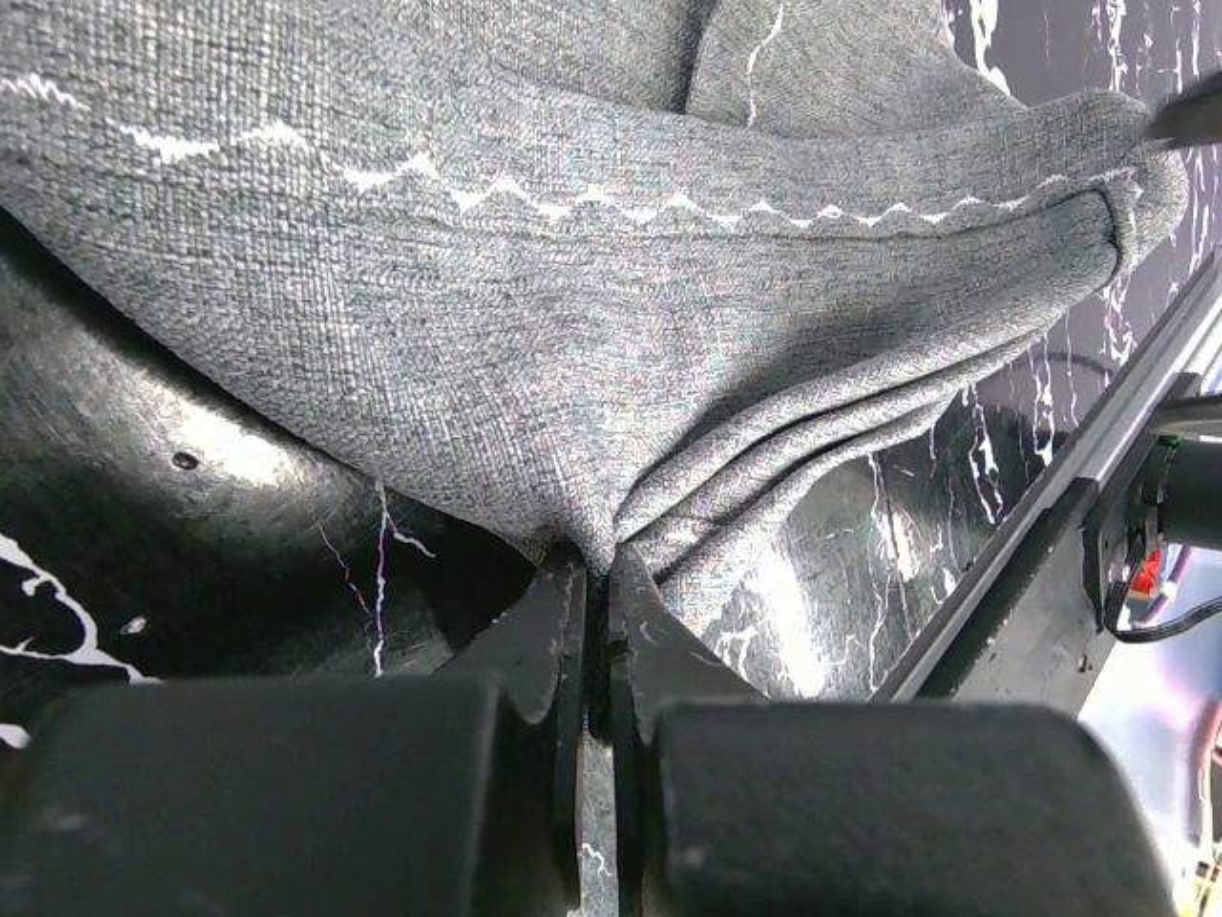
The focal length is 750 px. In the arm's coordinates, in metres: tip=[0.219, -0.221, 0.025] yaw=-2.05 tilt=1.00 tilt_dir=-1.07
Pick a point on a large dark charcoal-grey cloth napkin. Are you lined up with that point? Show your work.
Large dark charcoal-grey cloth napkin: at (596, 272)
Going straight down, the gripper lands at: (550, 547)
Offset right in the image ≈ -0.004 m
Offset up in the image ≈ 0.057 m
Image right, in the arm's axes = (cos(yaw), sin(yaw)) = (cos(-2.05), sin(-2.05)) = (-0.461, -0.887)
Image up, in the arm's axes = (-sin(yaw), cos(yaw)) = (0.887, -0.461)
Move = offset right * image right + offset up * image up = -0.004 * (-0.461, -0.887) + 0.057 * (0.887, -0.461) = (0.052, -0.023) m
Target = tip + move = (0.219, -0.221) + (0.052, -0.023) = (0.271, -0.244) m
Length of the move = sqrt(0.052^2 + (-0.023)^2) = 0.057 m
Lined up (within 0.02 m)? 0.057 >= 0.02, so no
